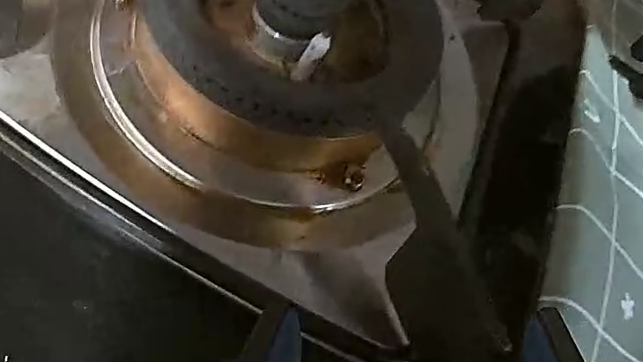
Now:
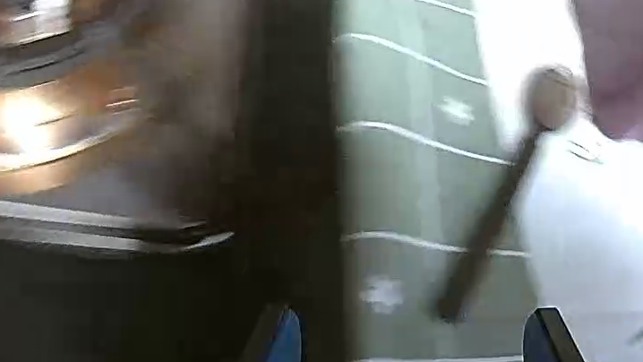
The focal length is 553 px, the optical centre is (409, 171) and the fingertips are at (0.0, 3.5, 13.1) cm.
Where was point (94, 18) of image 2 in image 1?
[340, 76]
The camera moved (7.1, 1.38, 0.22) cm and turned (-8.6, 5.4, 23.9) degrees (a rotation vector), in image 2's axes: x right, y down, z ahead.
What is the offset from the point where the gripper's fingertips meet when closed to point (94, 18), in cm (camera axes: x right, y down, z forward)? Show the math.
Same point in image 1: (340, 76)
Lens distortion: too large to triangulate
Depth ≈ 17.9 cm
Right of the camera ≈ -11.9 cm
Down from the camera ≈ -5.8 cm
Offset = (right, down, depth) - fingertips = (-11.9, -5.8, 17.9) - (0.0, 3.5, 13.1) = (-11.9, -9.3, 4.8) cm
Between the fingers? no
